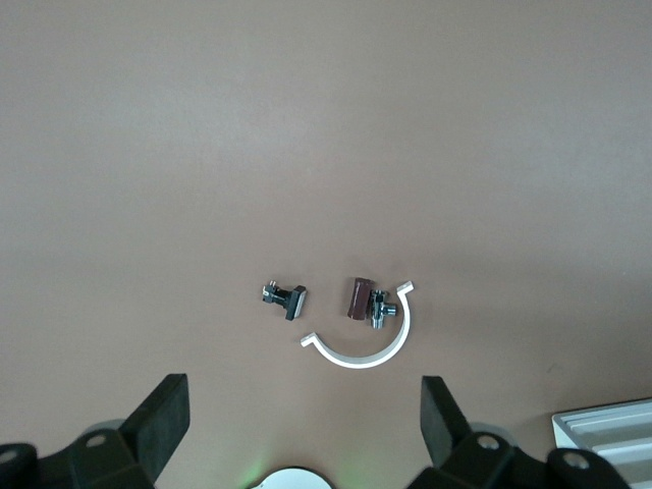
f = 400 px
**What's the z-distance of the spot at pixel (412, 75) from the camera? Answer in inches. A rough figure will do. Return JSON.**
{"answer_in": 22}

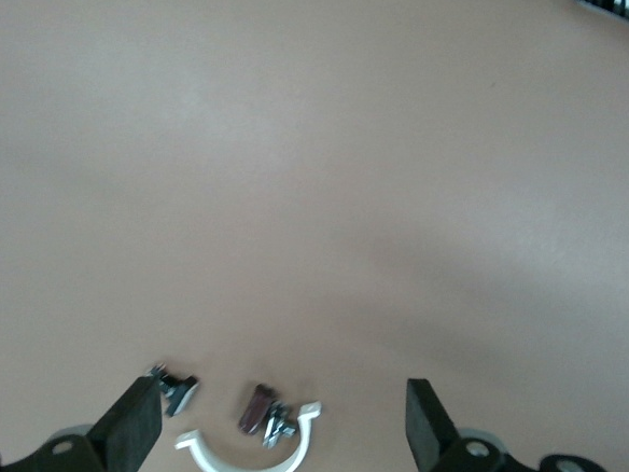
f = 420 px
**What's the z-distance of the spot at pixel (207, 358) from the camera? Answer in inches. A rough figure will do. Return JSON.**
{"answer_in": 22}

